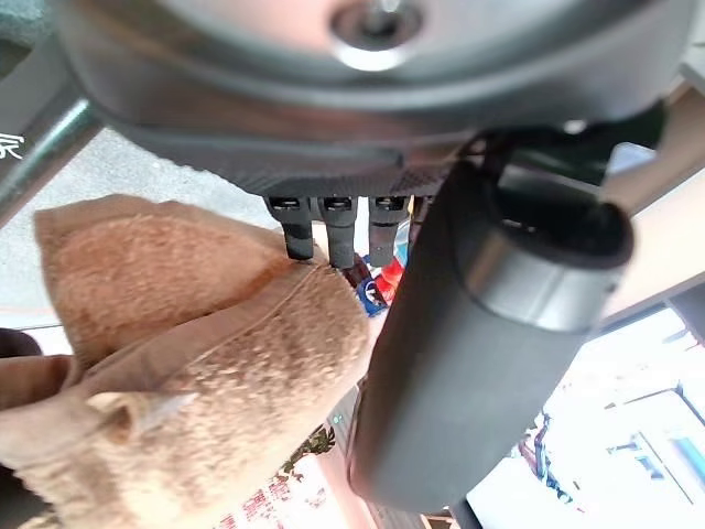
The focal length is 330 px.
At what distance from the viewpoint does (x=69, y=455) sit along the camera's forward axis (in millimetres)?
90

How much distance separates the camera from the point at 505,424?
67 millimetres

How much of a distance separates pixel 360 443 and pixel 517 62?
8.6 centimetres

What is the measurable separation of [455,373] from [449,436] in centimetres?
1.9

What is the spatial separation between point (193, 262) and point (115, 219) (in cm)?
3.1

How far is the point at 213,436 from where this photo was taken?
107 millimetres

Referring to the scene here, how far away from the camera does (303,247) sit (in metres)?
0.141

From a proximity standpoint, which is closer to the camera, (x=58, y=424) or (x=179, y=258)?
(x=58, y=424)

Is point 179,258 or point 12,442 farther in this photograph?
point 179,258

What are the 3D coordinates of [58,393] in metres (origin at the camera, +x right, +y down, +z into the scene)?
(-0.094, 0.034, 0.100)

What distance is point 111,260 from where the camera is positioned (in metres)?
0.120

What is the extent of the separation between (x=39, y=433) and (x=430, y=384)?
0.350ft

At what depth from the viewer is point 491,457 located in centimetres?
7.5

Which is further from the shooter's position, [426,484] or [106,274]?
[106,274]

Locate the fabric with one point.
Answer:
(187, 332)

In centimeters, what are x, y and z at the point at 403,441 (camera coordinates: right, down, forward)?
(0.8, 3.6, 7.4)

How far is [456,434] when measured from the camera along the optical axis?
0.229 ft

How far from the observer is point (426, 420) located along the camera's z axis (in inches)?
2.70
